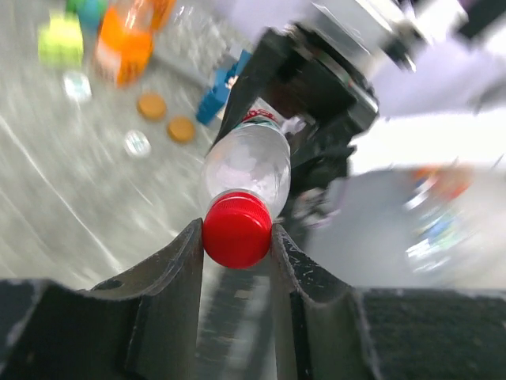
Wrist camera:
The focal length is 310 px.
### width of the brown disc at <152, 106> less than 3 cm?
No

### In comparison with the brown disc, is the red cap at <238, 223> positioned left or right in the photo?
right

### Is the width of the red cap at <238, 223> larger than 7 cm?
No

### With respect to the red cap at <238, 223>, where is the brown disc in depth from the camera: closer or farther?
farther

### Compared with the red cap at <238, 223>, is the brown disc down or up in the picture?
up

